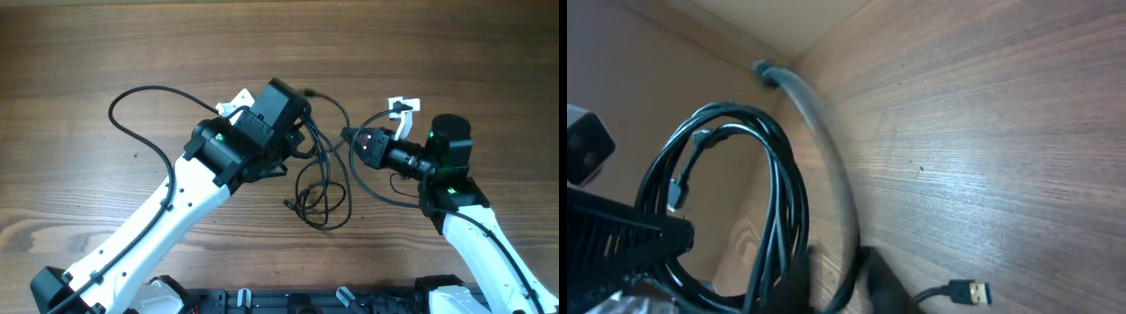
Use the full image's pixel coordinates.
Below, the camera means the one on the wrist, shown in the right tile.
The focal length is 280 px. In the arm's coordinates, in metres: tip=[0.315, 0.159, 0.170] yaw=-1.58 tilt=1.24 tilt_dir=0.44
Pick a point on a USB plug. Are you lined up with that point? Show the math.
USB plug: at (970, 290)
Spot straight below the gripper: (1058, 303)
Gap right in the picture ≈ -0.062 m
Gap up in the picture ≈ 0.014 m
Picture right, in the arm's axes = (cos(yaw), sin(yaw)) = (cos(-1.58), sin(-1.58)) = (-0.009, -1.000)
Picture up, in the arm's axes = (-sin(yaw), cos(yaw)) = (1.000, -0.009)
Move = gap right × picture right + gap up × picture up = -0.062 × (-0.009, -1.000) + 0.014 × (1.000, -0.009) = (0.015, 0.062) m
New position = tip + move = (0.315, 0.159) + (0.015, 0.062) = (0.330, 0.221) m
Distance to move = √(0.015² + 0.062²) = 0.064 m
Lined up (within 0.02 m)? 0.064 ≥ 0.02, so no
